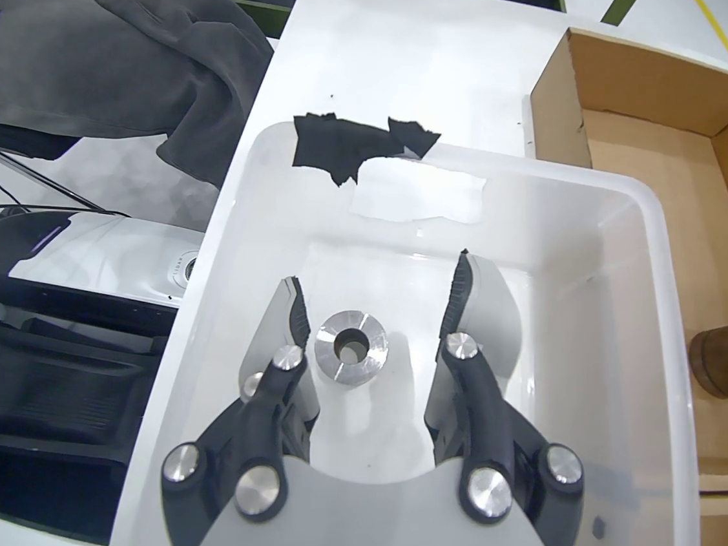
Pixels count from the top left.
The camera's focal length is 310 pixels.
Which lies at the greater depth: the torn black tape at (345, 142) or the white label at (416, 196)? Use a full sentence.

Comparing how far the torn black tape at (345, 142) and the white label at (416, 196) are from the camera, the farther is the white label.

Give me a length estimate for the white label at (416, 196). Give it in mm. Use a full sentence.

The overall length of the white label at (416, 196) works out to 71 mm.

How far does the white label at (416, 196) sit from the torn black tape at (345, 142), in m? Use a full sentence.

The torn black tape at (345, 142) and the white label at (416, 196) sit about 0.050 m from each other.

